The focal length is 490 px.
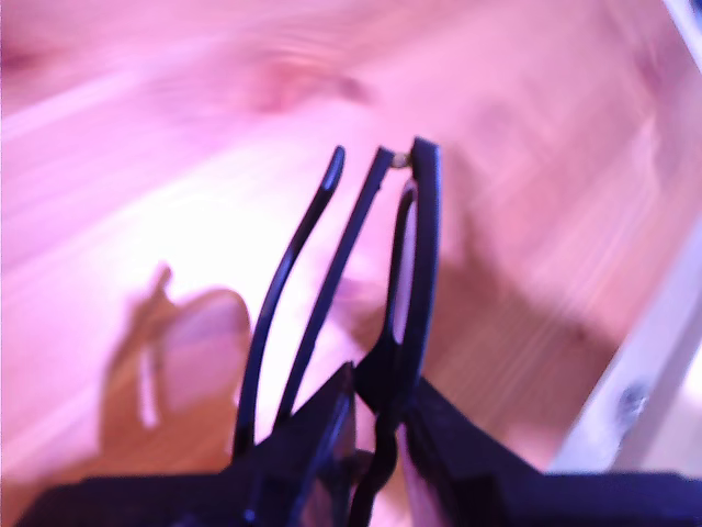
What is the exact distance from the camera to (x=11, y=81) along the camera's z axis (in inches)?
5.51

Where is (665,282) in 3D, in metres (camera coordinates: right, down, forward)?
(0.241, 0.010, 0.393)

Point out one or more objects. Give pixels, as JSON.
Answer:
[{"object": "sunglasses", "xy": [400, 298]}]

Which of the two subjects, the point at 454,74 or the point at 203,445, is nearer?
the point at 203,445

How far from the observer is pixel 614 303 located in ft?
1.119

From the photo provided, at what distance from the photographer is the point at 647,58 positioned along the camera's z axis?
1.346 feet

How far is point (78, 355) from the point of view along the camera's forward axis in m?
0.143

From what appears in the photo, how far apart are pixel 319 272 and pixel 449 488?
12.7 cm

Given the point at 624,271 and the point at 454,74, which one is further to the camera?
the point at 624,271

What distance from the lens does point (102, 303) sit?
0.486 feet

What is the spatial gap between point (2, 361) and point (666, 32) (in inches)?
21.03

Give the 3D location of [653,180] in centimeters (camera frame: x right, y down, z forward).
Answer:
(23.3, -7.0, 39.5)

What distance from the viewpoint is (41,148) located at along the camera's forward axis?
0.469ft

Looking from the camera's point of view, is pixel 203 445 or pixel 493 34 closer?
pixel 203 445

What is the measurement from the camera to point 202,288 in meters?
0.167

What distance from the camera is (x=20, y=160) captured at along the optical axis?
13.9 cm
